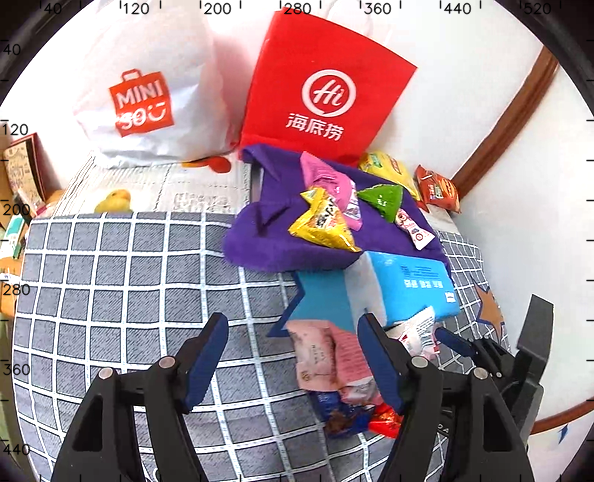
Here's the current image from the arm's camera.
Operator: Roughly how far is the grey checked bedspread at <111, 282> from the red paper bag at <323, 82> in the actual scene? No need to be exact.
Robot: 38 cm
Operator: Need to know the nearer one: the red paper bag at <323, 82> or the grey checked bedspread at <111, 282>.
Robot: the grey checked bedspread
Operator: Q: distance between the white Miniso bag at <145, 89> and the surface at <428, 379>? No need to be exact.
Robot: 36 cm
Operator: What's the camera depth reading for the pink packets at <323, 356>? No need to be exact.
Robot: 20 cm
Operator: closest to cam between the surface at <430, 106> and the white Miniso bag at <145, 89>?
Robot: the white Miniso bag at <145, 89>
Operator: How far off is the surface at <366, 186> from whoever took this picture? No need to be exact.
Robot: 42 cm
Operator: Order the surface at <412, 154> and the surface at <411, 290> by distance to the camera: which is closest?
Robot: the surface at <411, 290>
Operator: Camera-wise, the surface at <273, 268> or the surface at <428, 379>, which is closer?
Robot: the surface at <428, 379>
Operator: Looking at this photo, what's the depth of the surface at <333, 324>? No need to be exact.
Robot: 22 cm
